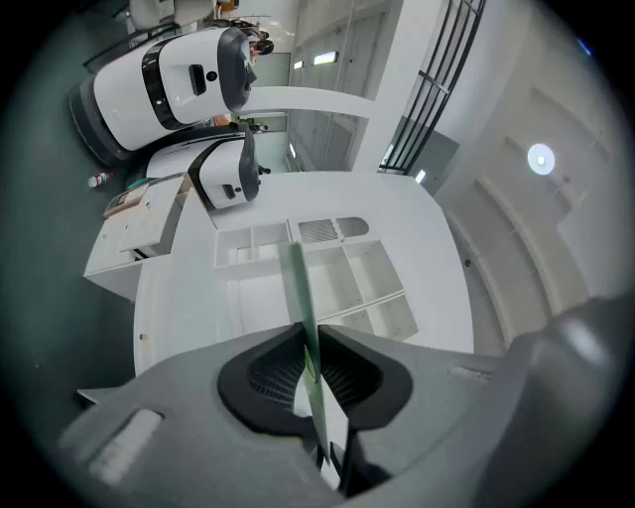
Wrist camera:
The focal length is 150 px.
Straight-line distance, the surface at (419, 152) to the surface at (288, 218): 310.8 centimeters.
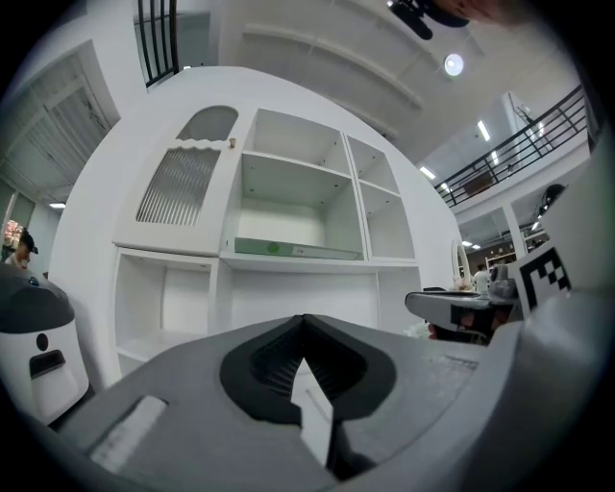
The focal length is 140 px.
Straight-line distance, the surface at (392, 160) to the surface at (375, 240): 112.6 centimeters.
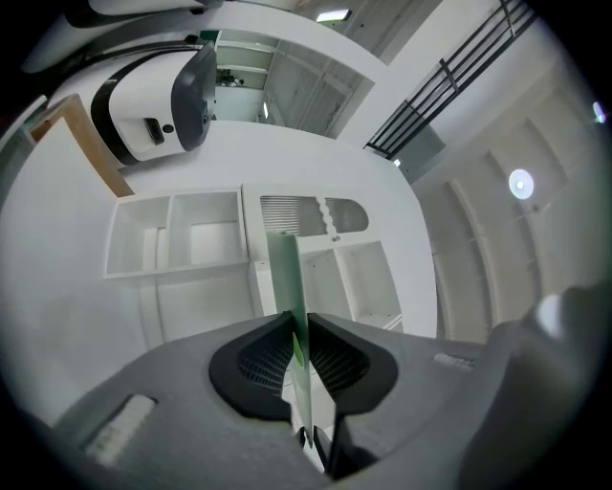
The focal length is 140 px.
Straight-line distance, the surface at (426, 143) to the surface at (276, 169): 367.2 centimeters.
